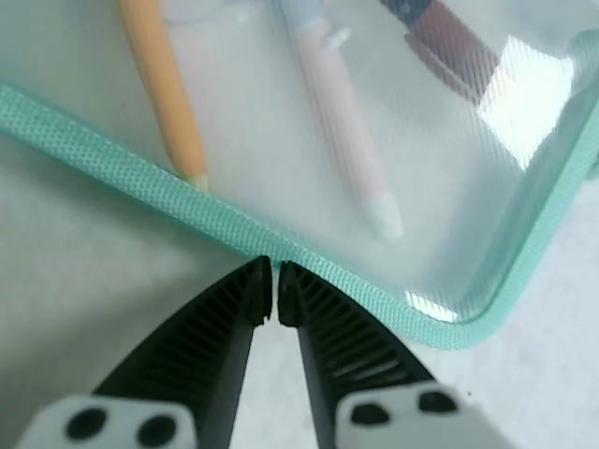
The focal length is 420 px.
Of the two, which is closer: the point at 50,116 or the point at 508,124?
the point at 50,116

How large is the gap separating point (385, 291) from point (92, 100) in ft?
0.384

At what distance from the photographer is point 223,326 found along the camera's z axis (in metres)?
0.098

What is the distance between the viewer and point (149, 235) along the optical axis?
0.147m

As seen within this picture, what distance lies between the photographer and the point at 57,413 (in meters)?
0.066

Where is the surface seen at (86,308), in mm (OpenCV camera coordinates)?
(-75, 28, 143)

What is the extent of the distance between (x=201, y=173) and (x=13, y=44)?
0.226ft

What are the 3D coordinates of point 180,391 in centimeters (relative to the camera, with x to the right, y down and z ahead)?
(-2.4, 3.1, 7.8)

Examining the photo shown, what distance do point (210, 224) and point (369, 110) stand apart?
0.079 meters

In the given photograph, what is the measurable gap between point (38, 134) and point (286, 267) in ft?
0.259

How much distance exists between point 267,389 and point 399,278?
66 millimetres

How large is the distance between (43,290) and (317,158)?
0.104 m

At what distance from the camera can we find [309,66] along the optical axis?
164 millimetres

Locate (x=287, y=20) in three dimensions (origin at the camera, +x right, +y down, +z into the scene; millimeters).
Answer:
(-8, -78, 161)

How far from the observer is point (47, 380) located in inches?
5.54

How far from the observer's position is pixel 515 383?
189 mm

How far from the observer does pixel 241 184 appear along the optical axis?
0.520ft

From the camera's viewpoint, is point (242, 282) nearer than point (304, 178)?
Yes

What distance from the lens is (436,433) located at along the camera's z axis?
0.216ft

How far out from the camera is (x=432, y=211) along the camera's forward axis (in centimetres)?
16.3
